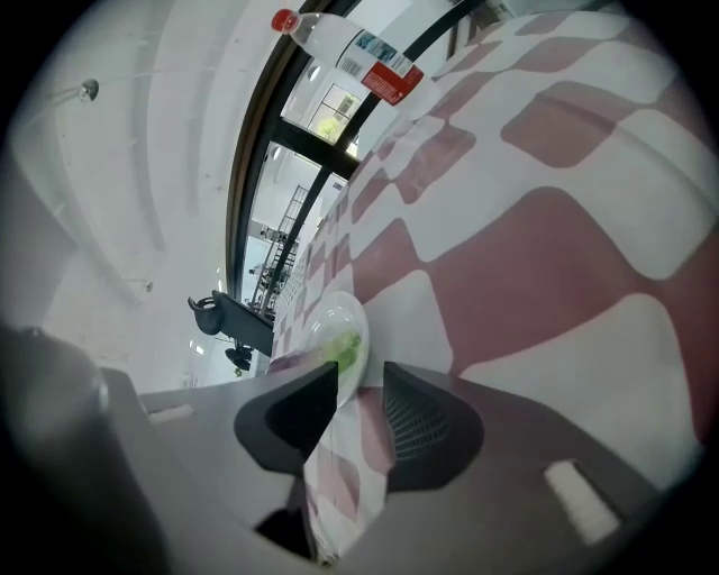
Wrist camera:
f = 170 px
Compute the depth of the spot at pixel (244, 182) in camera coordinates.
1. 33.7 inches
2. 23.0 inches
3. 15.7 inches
3
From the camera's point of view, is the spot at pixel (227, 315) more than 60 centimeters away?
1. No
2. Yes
2
